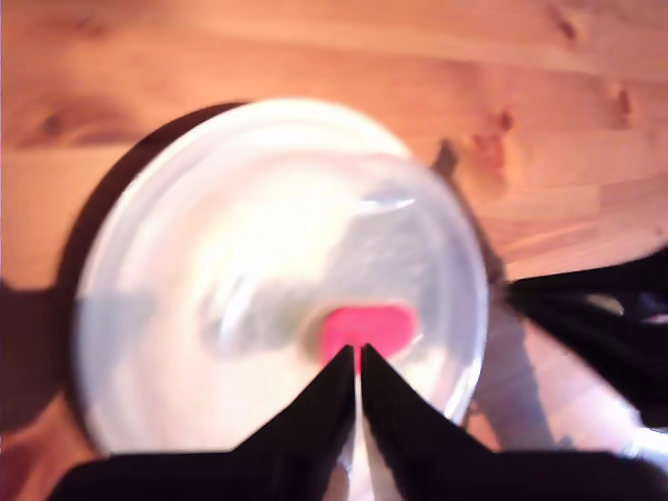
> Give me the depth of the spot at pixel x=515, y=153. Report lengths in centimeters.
34.6 cm
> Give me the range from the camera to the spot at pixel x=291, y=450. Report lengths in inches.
3.1 in
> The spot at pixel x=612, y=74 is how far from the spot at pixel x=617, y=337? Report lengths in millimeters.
333 mm
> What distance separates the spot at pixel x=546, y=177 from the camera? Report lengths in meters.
0.371 m
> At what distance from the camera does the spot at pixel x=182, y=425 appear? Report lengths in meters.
0.204 m
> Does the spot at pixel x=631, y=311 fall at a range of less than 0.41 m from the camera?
Yes
